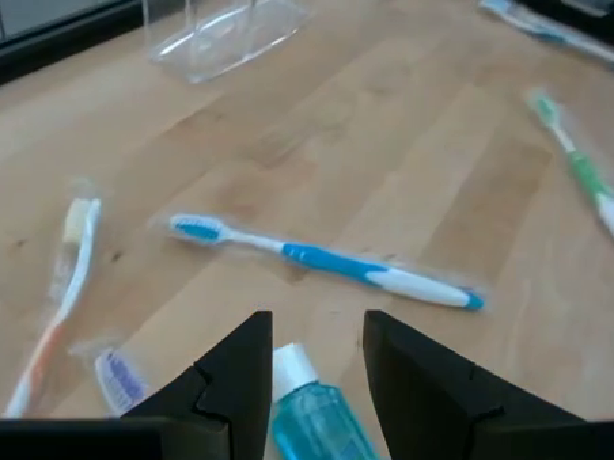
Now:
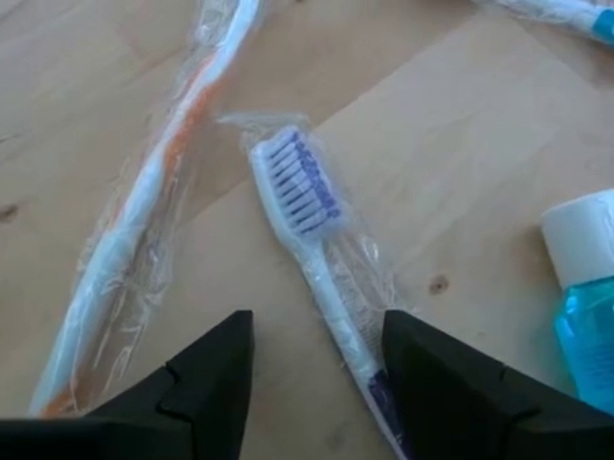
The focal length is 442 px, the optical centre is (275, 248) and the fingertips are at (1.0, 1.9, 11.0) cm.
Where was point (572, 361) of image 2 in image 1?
[279, 438]
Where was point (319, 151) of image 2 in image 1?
[129, 357]
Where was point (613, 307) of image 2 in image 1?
[292, 408]
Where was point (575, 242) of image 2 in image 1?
[275, 376]
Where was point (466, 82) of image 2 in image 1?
[218, 294]
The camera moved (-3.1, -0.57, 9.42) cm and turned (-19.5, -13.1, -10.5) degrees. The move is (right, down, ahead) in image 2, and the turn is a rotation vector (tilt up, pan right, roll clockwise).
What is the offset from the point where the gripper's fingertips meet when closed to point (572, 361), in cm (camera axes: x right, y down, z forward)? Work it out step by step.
In image 1: (279, 438)
Lens distortion: small
Without the rotation = (279, 438) rotated by (19.5, 13.1, 10.5) degrees = (358, 286)
Parallax in x = 358 - 572 = -214 px
Pixels from centre = 358 - 275 = 83 px
Depth = (focal length * move right - pixels from centre * move ahead) / parallax = (442 * (-3.1) - 83 * 9.42) / (-214) = (-1370.2 - 781.86) / (-214) = -2152.06 / (-214) = 10.1 cm
Right of the camera = (x - centre x) * depth / focal length = (572 - 275) * 10.1 / 442 = 6.8 cm
Down from the camera = (y - centre y) * depth / focal length = (361 - 248) * 10.1 / 442 = 2.6 cm
From the fingertips = (right, down, depth) - fingertips = (6.8, 2.6, 10.1) - (1.0, 1.9, 11.0) = (5.8, 0.7, -0.9) cm
Is that point where the fingertips would close? no
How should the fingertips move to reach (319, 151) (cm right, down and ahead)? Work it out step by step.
In image 1: (129, 357)
Lens distortion: small
Without the rotation = (129, 357) rotated by (19.5, 13.1, 10.5) degrees = (234, 185)
Parallax in x = 234 - 319 = -85 px
Pixels from centre = 234 - 275 = -41 px
Depth = (focal length * move right - pixels from centre * move ahead) / parallax = (442 * (-3.1) - (-41) * 9.42) / (-85) = (-1370.2 - (-386.22)) / (-85) = -983.98 / (-85) = 11.6 cm
Right of the camera = (x - centre x) * depth / focal length = (319 - 275) * 11.6 / 442 = 1.2 cm
Down from the camera = (y - centre y) * depth / focal length = (151 - 248) * 11.6 / 442 = -2.5 cm
From the fingertips = (right, down, depth) - fingertips = (1.2, -2.5, 11.6) - (1.0, 1.9, 11.0) = (0.2, -4.4, 0.6) cm
Is that point where the fingertips would close? no
